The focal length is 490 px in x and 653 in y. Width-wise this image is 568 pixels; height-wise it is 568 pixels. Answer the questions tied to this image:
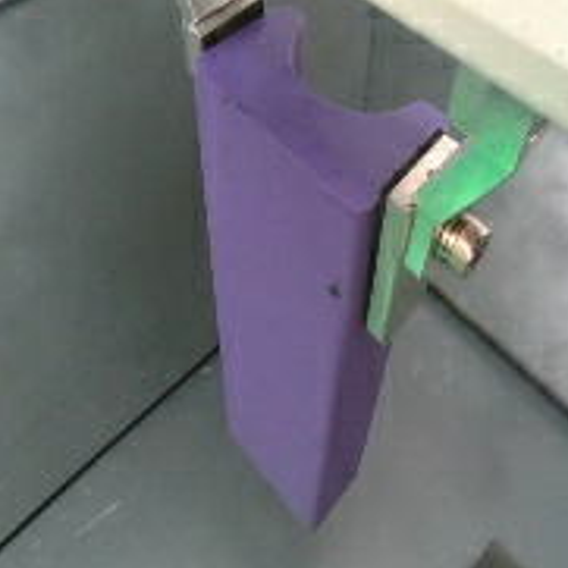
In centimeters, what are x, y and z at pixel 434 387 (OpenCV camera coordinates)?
(11.4, 5.9, 36.8)

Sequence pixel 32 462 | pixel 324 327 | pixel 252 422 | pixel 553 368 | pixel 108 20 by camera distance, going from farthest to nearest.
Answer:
1. pixel 553 368
2. pixel 108 20
3. pixel 32 462
4. pixel 252 422
5. pixel 324 327

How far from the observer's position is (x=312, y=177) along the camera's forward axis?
0.12m

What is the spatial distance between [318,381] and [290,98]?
0.224 ft

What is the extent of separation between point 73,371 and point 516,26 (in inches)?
12.17

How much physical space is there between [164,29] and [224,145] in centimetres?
24.0

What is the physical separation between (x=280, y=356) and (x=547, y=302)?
0.28 metres

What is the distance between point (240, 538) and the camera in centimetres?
30.6

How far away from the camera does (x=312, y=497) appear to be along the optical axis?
0.689 ft

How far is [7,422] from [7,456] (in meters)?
0.02

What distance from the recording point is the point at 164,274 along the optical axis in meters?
0.35

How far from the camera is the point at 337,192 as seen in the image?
113 mm

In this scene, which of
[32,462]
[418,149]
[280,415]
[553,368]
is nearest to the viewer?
[418,149]

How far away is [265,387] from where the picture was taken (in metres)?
0.20

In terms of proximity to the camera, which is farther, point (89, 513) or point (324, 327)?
point (89, 513)

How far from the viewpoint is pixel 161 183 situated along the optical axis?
1.132ft

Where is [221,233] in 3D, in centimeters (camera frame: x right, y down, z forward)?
(-2.1, -1.2, 16.4)

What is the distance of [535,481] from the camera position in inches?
13.12

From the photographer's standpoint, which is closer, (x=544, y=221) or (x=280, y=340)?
(x=280, y=340)

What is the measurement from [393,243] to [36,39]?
0.917 feet

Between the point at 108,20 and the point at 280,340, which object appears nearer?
the point at 280,340

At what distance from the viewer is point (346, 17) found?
43.2 centimetres

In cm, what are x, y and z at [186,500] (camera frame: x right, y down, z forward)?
(-6.4, 10.8, 31.8)
